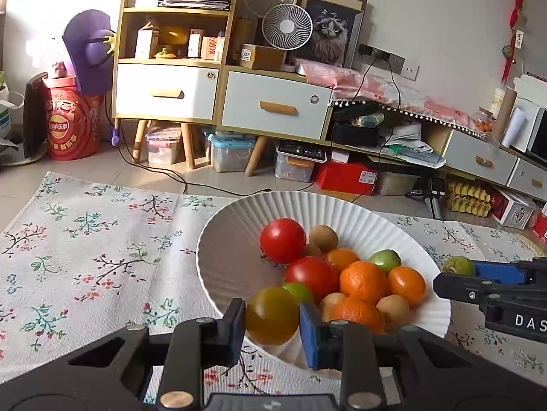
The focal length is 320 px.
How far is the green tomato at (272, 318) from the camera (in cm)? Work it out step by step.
True span: about 2.8 cm
Edge pixels: (272, 287), (272, 345)
Span in the image = 345 - 287 = 58 px
Depth = focal length * true span / span in the image = 320 * 2.8 / 58 = 15.4 cm
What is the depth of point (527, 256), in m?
0.406
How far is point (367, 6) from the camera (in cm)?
105.2
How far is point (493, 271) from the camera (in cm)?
20.5
